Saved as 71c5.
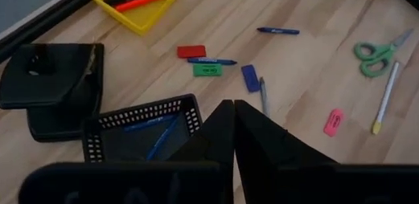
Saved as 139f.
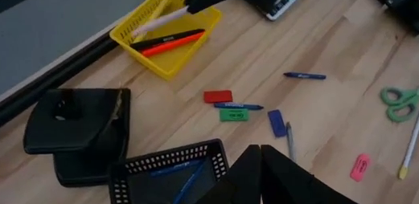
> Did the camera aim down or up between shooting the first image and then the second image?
up
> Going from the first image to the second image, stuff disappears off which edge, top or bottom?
bottom
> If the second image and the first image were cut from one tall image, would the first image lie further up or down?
down
